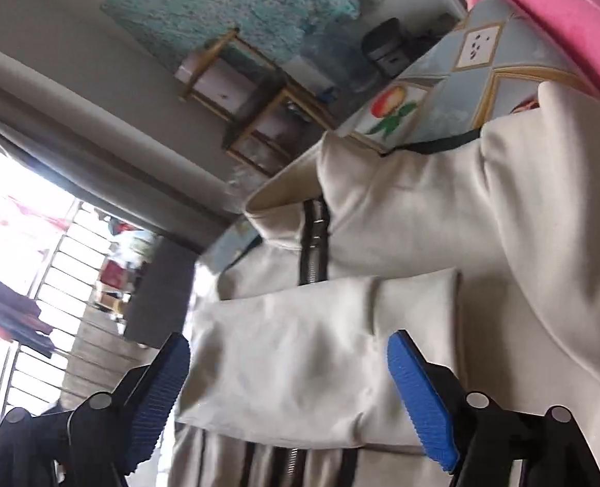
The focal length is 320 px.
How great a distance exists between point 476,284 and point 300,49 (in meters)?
1.656

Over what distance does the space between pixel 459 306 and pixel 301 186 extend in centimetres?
23.5

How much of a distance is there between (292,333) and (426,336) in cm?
13.3

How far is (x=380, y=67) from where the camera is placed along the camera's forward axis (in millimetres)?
1294

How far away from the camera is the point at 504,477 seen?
4.2 centimetres

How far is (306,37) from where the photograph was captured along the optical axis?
1393 mm

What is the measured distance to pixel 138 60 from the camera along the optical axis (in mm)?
1507

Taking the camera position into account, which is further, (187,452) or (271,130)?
(271,130)

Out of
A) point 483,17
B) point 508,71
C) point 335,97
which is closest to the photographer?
point 508,71

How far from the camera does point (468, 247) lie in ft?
0.621

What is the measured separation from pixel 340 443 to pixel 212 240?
1565mm

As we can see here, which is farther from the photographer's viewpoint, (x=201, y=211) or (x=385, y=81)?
(x=201, y=211)

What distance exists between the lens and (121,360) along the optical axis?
2169mm

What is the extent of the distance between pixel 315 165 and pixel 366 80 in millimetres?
1424

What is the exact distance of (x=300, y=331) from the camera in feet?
0.872

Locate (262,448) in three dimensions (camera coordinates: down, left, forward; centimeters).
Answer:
(19.1, 3.4, 25.0)

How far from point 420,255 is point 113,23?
2.178 m

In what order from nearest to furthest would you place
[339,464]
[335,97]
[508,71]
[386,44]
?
[339,464], [508,71], [386,44], [335,97]

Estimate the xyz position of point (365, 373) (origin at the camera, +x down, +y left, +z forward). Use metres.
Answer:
(0.093, -0.047, 0.209)

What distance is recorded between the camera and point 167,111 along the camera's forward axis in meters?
1.561

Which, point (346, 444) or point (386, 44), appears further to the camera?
point (386, 44)

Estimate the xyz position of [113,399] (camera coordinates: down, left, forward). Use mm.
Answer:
(42, 50, 66)

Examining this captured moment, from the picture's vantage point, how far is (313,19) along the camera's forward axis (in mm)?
1390
